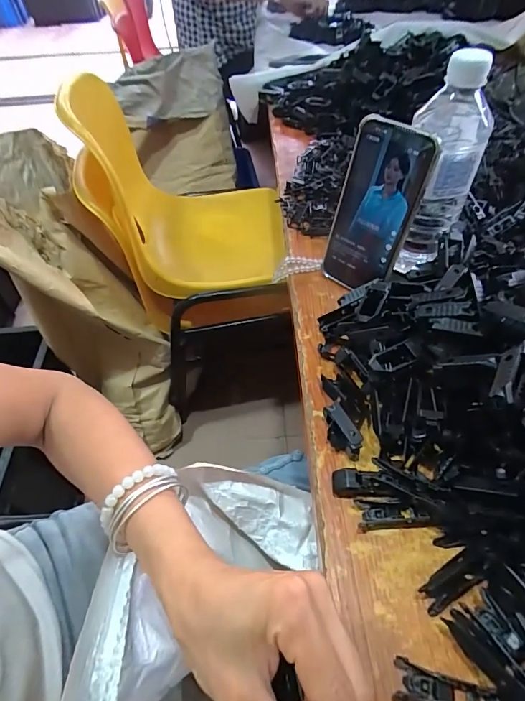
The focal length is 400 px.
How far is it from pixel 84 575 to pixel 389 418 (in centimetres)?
31.1

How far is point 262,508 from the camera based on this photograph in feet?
1.242

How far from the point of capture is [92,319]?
0.714 m

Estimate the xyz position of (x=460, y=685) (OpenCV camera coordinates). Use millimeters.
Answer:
(117, 197, 235)

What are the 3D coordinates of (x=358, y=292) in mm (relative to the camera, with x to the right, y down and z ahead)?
(101, -60, 416)

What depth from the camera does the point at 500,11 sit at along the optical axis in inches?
40.57

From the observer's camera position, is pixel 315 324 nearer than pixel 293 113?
Yes

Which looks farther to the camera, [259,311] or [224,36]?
[224,36]

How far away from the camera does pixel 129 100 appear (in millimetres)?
953

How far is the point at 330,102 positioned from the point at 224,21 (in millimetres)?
693

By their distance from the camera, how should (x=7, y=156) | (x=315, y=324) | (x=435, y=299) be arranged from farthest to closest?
1. (x=7, y=156)
2. (x=315, y=324)
3. (x=435, y=299)

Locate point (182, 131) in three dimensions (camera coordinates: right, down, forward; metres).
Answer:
(-0.203, -0.556, 1.012)

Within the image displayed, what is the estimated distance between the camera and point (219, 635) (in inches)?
7.33

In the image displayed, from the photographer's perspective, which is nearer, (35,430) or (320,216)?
(35,430)

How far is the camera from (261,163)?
1733 millimetres

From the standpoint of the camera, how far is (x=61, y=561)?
0.371 m

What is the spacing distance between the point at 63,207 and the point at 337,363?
56.6 cm

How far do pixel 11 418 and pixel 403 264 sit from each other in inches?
16.96

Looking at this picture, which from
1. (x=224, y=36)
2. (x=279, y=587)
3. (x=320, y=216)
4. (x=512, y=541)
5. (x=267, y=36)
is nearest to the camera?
(x=279, y=587)

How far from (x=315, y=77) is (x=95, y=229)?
0.495 metres

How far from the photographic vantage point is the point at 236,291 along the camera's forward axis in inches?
28.82

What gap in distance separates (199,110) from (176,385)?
0.700 m

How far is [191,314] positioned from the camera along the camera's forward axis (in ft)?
2.565
